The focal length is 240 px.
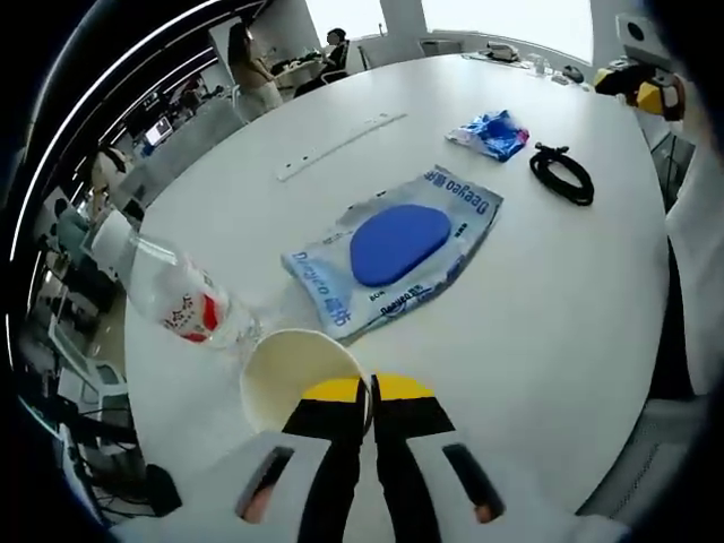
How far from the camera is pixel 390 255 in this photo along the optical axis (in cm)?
22.1

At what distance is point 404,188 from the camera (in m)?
0.266

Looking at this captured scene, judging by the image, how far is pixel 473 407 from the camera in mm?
144

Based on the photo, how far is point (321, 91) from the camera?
71.2 cm

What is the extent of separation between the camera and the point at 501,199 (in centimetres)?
21.2

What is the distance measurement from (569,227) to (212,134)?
112.2 cm

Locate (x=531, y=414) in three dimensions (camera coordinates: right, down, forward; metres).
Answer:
(0.125, 0.112, 0.126)

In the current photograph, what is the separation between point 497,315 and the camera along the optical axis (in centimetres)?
17.8

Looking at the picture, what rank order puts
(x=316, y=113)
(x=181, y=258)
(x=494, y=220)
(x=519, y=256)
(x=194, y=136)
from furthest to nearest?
(x=194, y=136)
(x=316, y=113)
(x=494, y=220)
(x=519, y=256)
(x=181, y=258)

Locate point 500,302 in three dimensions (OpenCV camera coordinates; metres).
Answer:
(0.114, 0.029, 0.182)

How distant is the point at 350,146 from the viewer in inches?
14.84

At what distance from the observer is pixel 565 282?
17.3 centimetres

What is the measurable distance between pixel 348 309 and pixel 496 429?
158mm

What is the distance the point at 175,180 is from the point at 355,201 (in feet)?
2.681

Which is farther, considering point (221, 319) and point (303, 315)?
point (303, 315)

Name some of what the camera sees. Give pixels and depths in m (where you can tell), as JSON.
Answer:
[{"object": "paper cup", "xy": [296, 373], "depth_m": 0.116}, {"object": "coiled cable", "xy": [562, 174]}, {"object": "flat packet", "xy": [396, 248], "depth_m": 0.224}, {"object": "small pouch", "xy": [490, 132], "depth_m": 0.299}, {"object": "worktop", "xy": [566, 339], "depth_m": 0.147}, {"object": "tipped bottle", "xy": [181, 296], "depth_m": 0.122}]

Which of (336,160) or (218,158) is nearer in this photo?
(336,160)

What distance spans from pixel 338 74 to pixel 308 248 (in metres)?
2.798
